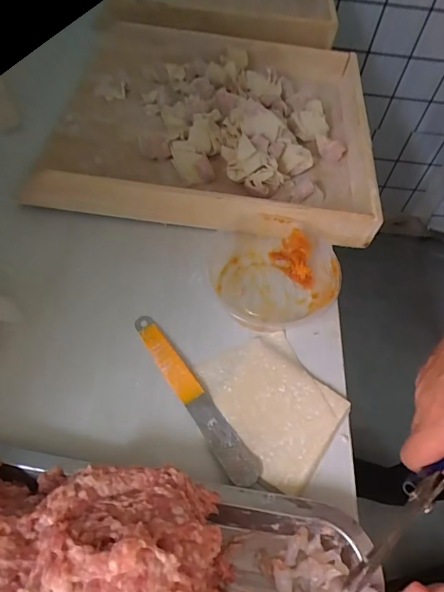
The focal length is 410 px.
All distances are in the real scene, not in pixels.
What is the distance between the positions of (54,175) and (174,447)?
0.806 feet

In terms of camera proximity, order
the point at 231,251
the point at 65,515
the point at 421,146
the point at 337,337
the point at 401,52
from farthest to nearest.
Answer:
the point at 421,146, the point at 401,52, the point at 231,251, the point at 337,337, the point at 65,515

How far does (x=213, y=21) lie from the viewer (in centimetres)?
50.7

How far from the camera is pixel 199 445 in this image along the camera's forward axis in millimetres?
290

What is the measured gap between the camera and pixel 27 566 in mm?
206

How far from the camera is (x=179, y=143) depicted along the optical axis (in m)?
0.421

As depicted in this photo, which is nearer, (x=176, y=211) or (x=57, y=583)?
(x=57, y=583)

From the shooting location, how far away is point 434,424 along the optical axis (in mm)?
258

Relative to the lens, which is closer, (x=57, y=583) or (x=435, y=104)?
(x=57, y=583)

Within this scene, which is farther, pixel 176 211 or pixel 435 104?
pixel 435 104

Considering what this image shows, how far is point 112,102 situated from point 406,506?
37.98 inches

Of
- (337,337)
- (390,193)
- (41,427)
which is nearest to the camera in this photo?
(41,427)

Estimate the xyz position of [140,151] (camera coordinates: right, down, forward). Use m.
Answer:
(-0.086, -0.152, 0.429)

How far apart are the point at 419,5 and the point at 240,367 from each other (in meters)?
0.711

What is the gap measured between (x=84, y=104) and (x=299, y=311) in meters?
0.339

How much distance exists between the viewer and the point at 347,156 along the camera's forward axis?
44.7 centimetres

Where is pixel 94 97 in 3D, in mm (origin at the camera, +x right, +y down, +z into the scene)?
(-146, -228, 471)

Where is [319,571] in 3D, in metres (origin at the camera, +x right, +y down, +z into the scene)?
(0.058, 0.165, 0.245)

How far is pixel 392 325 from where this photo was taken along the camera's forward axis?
3.780ft

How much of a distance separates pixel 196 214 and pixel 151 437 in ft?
0.649

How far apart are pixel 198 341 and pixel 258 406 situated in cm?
7.3

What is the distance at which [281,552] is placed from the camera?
0.854 ft

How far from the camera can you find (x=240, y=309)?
35.4 centimetres
